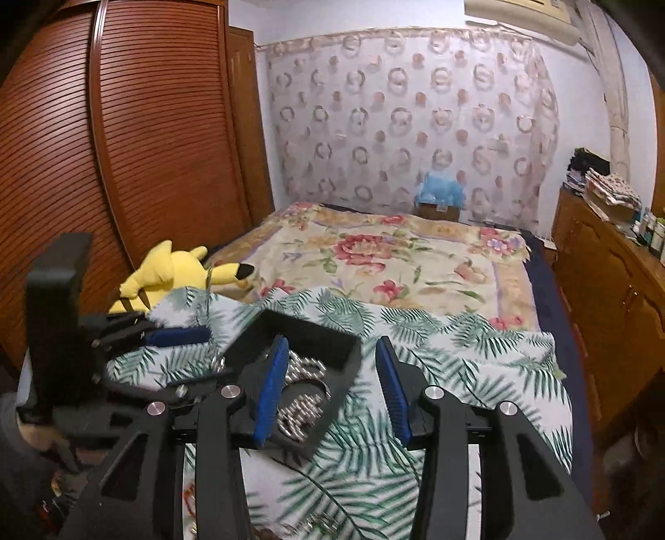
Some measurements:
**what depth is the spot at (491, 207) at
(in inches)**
roughly 62.9 inches

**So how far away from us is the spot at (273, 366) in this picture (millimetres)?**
roughly 93 millimetres

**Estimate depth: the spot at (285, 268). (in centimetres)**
roughly 100.9 centimetres

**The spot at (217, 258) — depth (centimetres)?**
roughly 98.8 centimetres

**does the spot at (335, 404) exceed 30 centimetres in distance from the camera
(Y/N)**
N

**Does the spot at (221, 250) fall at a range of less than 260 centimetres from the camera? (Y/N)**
Y

